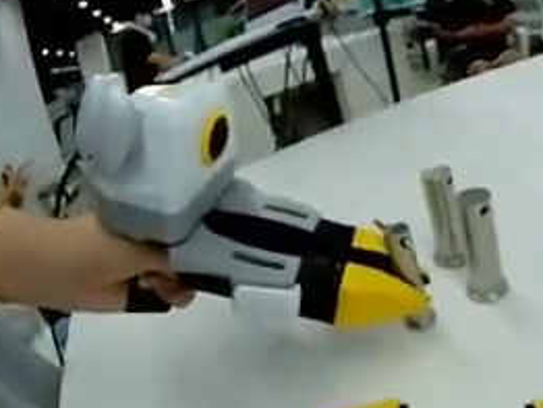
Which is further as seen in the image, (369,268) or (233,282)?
(369,268)

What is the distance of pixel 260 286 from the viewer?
0.662 ft

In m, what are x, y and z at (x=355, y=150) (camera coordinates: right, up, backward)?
(0.102, 0.066, -0.530)

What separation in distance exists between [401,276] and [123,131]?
0.154 metres

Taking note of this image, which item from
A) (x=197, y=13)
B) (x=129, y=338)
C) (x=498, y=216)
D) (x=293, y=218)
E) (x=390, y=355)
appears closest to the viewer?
(x=390, y=355)

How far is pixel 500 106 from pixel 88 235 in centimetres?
51.2

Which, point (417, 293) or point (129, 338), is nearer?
point (417, 293)

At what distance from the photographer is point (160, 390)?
0.876 ft

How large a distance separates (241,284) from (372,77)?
6.496 feet

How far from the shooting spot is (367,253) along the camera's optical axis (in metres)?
0.228

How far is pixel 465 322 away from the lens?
217mm

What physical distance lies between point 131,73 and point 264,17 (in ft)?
9.310

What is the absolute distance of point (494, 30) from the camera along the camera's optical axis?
84.11 inches

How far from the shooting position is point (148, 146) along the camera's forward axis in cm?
19.7

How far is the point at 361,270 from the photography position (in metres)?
0.212

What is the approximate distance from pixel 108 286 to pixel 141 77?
335.3cm

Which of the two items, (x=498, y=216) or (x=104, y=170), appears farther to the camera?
(x=498, y=216)

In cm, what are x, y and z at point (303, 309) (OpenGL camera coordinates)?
(1.4, -5.0, -20.7)

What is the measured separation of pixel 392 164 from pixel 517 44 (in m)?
2.284

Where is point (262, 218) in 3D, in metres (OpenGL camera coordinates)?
(-0.005, -0.008, -0.246)

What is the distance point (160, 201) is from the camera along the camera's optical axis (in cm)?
19.7

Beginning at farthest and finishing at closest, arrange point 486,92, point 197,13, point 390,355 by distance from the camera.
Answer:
1. point 197,13
2. point 486,92
3. point 390,355

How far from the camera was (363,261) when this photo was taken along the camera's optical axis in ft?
0.751
